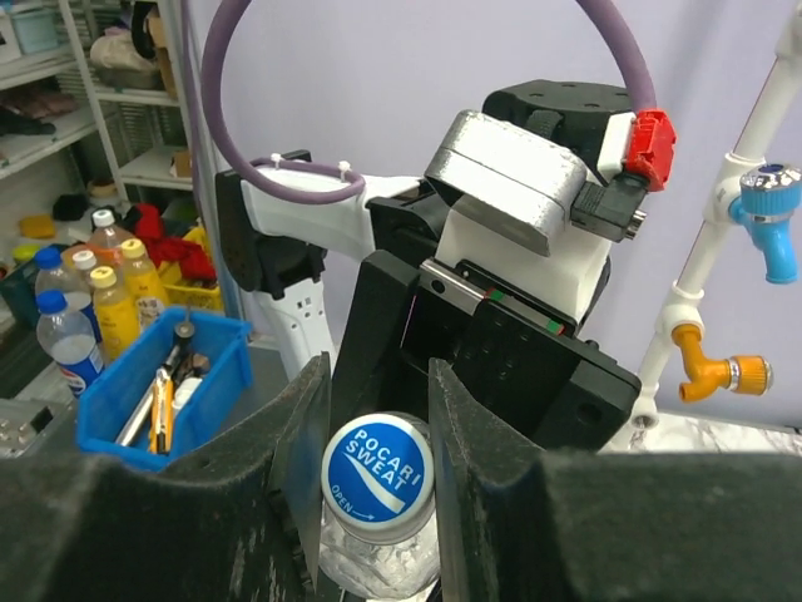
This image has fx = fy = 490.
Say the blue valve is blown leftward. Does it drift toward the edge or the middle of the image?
the middle

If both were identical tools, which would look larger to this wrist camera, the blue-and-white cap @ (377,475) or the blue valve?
the blue-and-white cap

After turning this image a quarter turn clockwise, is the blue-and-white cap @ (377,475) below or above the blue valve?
above

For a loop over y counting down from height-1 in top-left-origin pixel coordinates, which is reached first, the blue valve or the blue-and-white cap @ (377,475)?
the blue-and-white cap

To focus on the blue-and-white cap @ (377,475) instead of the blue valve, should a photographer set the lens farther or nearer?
nearer

